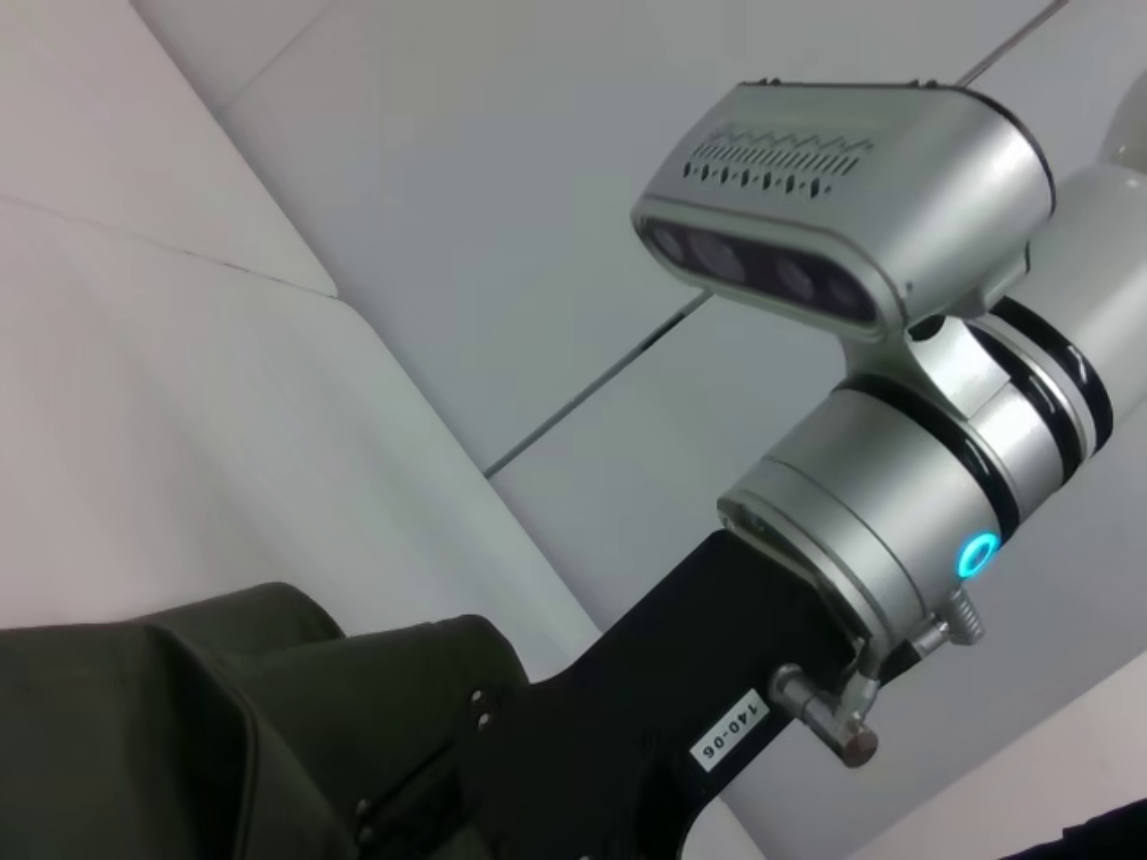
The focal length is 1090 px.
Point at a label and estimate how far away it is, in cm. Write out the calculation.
Location: (730, 730)
Opposite edges: (698, 762), (761, 699)
Size in the image = sqrt((761 - 698)^2 + (762 - 699)^2) = 89 px
Actual size: about 2.3 cm
Distance = focal length * actual size / size in the image = 1090 * 2.3 / 89 = 28.2 cm
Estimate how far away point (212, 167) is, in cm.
80.0
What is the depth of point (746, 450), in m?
0.792
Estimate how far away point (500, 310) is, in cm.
84.1
